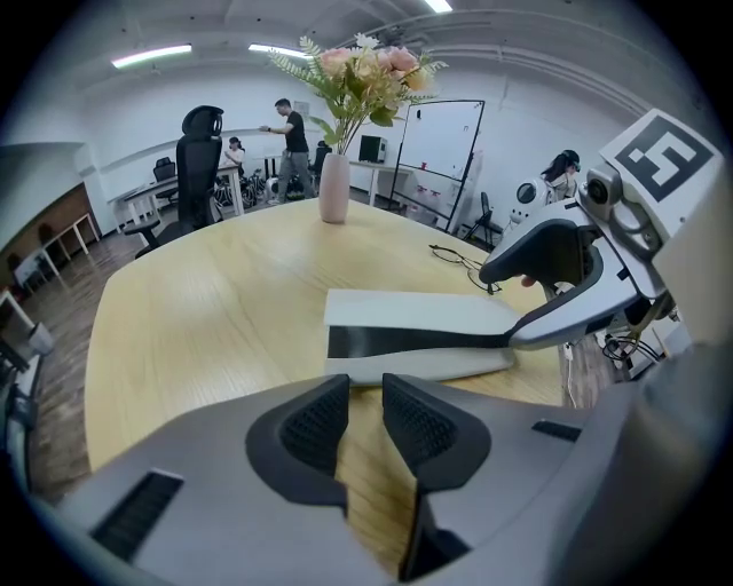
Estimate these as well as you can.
Between the surface at (481,147) and the surface at (377,174), how far is it?
I'd say 6.0 feet.
What's the straight distance from the surface at (396,190) over to the surface at (212,372)?
About 12.4 feet.
What's the camera-distance offset of the surface at (399,205) beyond the surface at (212,372)?
Looks like 10.7 feet.
What's the depth of the surface at (377,174) in this frame?
Depth: 8.7 feet.
I need to know if the surface at (481,147) is closer than 3 feet to the camera.
No.
The surface at (396,190) closer than the surface at (402,148)?
No.
How far is the surface at (402,148) away from the surface at (399,205)?
Close to 4.0 feet.
Let me know the depth of the surface at (245,382).
It's about 0.3 feet away.
